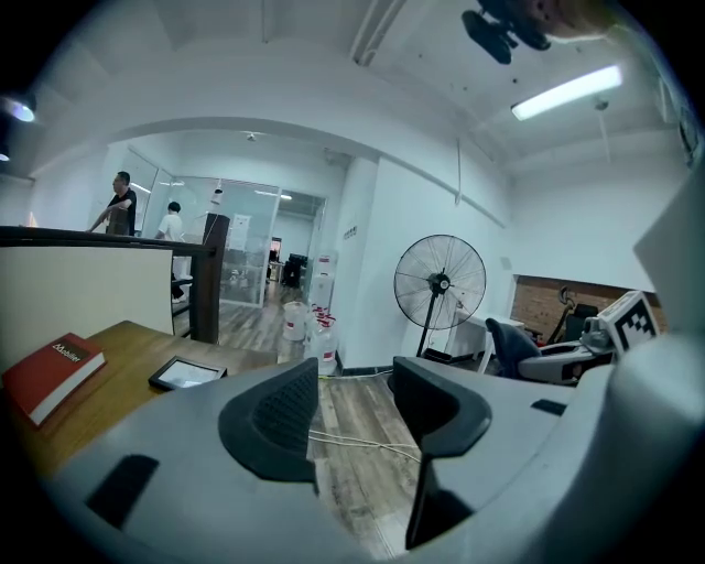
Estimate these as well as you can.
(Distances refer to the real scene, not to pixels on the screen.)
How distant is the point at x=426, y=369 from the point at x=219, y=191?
approximately 1.54 metres
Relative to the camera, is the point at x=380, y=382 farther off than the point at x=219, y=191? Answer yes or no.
yes
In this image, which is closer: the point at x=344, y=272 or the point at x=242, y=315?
the point at x=344, y=272
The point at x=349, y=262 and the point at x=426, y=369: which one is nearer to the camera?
the point at x=426, y=369
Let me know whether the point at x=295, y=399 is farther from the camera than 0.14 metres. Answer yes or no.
no
